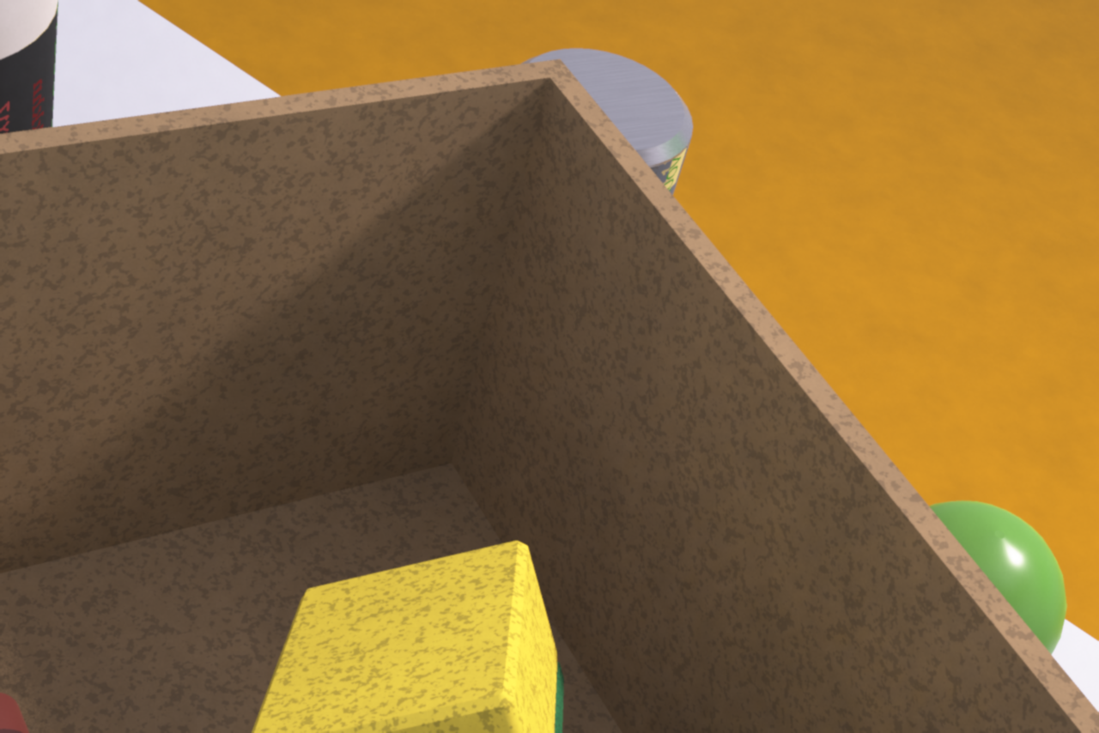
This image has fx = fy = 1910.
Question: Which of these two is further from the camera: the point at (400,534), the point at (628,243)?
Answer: The more distant is the point at (400,534).

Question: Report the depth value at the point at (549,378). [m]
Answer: It's about 0.604m away.

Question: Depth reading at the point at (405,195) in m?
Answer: 0.573m, roughly.

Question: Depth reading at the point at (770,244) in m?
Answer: It's 2.296m away.

